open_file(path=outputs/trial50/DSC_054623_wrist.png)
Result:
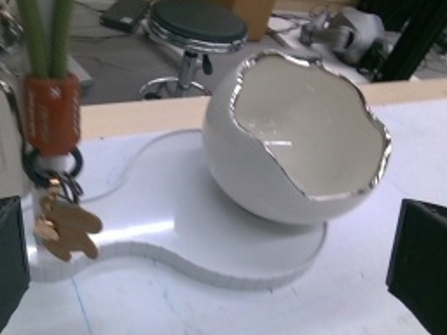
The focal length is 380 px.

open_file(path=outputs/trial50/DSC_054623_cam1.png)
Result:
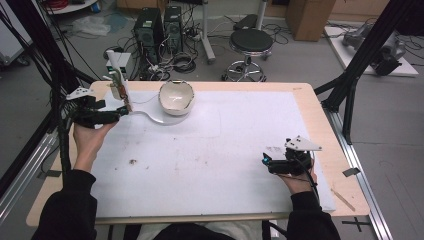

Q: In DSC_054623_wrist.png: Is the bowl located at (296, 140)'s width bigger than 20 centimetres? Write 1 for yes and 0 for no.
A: 0
